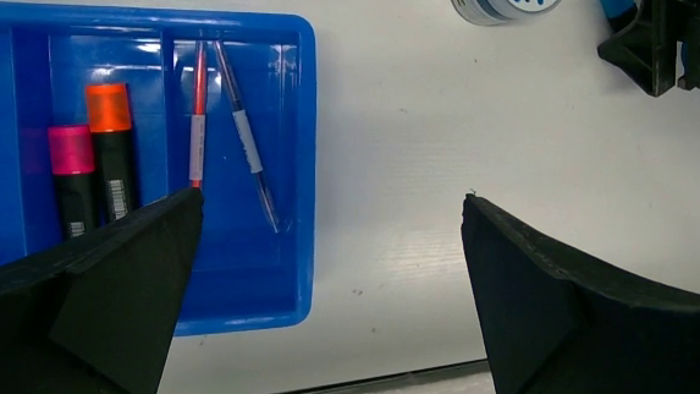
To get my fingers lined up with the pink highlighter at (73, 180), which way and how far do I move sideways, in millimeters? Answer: 184 millimeters left.
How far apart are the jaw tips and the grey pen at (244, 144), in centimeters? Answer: 22.7 centimeters.
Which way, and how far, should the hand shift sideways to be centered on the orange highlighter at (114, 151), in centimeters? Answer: 15.8 centimeters left.
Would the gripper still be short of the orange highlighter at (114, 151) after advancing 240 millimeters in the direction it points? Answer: No.
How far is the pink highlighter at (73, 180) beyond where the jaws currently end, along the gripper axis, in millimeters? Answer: 108 millimeters.
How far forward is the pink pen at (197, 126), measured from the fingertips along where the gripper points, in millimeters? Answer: 154 millimeters.
